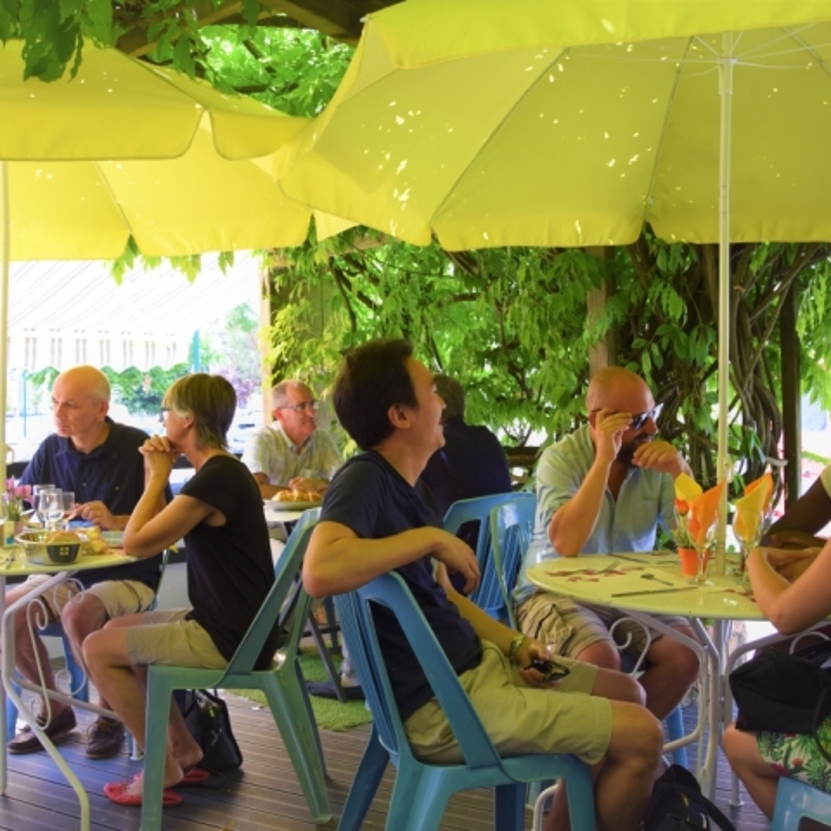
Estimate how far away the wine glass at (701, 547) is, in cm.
300.0
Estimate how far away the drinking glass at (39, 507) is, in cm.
386.0
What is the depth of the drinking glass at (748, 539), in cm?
298.0
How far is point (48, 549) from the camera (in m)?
3.574
